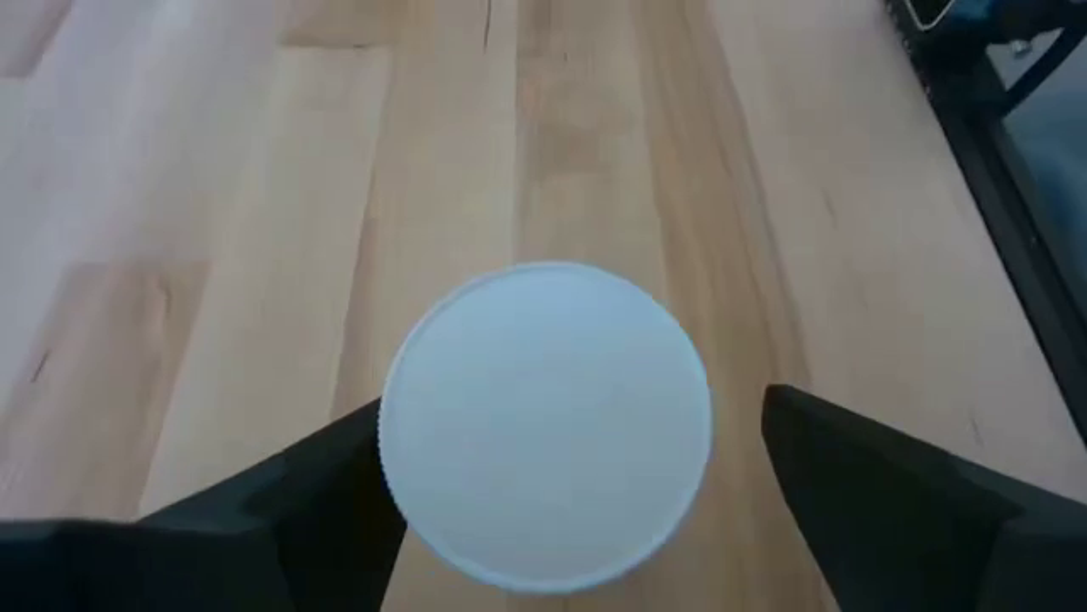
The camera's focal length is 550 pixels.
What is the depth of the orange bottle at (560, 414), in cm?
7.3
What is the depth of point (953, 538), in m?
0.062
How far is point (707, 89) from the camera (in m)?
0.248
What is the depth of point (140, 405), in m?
0.181
